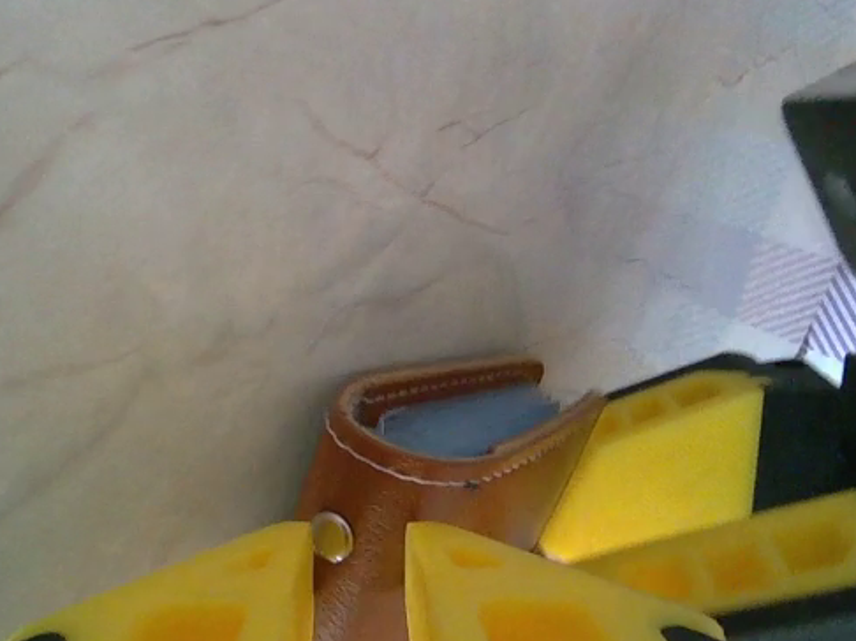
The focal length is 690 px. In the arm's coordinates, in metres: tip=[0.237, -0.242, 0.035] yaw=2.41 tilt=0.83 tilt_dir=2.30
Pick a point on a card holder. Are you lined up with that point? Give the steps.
Card holder: at (393, 488)
Spot straight below the gripper: (335, 539)
Error right in the image ~ 0.007 m
Error up in the image ~ 0.007 m
Image right, in the arm's axes = (cos(yaw), sin(yaw)) = (cos(2.41), sin(2.41)) = (-0.744, 0.668)
Image up, in the arm's axes = (-sin(yaw), cos(yaw)) = (-0.668, -0.744)
Move = error right * image right + error up * image up = 0.007 * (-0.744, 0.668) + 0.007 * (-0.668, -0.744) = (-0.010, -0.001) m
Target = tip + move = (0.237, -0.242) + (-0.010, -0.001) = (0.227, -0.243) m
Distance to move = sqrt((-0.010)**2 + (-0.001)**2) = 0.010 m
Lined up (within 0.02 m)? 0.010 < 0.02, so yes
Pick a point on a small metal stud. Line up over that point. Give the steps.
Small metal stud: at (330, 536)
Spot straight below the gripper: (335, 539)
Error right in the image ~ 0.001 m
Error up in the image ~ -0.001 m
Image right, in the arm's axes = (cos(yaw), sin(yaw)) = (cos(2.41), sin(2.41)) = (-0.744, 0.668)
Image up, in the arm's axes = (-sin(yaw), cos(yaw)) = (-0.668, -0.744)
Move = error right * image right + error up * image up = 0.001 * (-0.744, 0.668) + (-0.001) * (-0.668, -0.744) = (0.000, 0.001) m
Target = tip + move = (0.237, -0.242) + (0.000, 0.001) = (0.237, -0.241) m
Distance to move = sqrt(0.000**2 + 0.001**2) = 0.001 m
Lined up before the move (within 0.02 m)? 0.001 < 0.02, so yes
